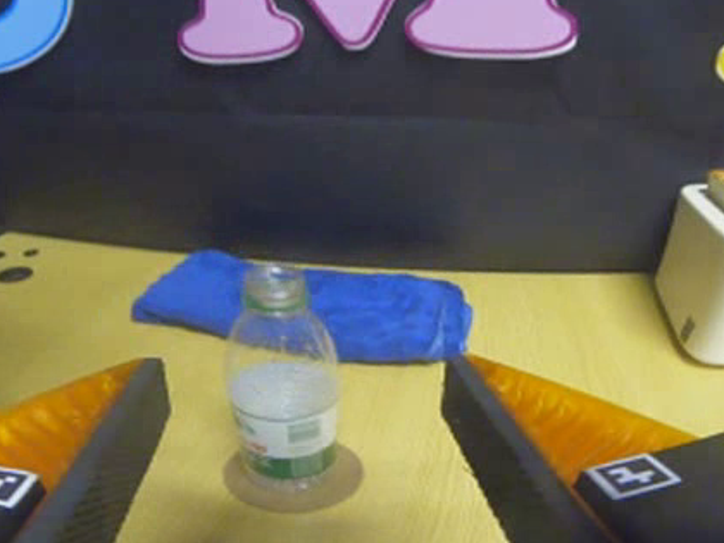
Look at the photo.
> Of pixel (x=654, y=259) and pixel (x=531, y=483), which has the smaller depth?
pixel (x=531, y=483)
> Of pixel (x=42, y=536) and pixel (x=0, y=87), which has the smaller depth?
pixel (x=42, y=536)
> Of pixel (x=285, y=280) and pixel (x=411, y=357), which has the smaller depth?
pixel (x=285, y=280)
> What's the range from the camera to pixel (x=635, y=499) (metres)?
0.080
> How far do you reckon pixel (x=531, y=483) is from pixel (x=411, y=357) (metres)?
0.467
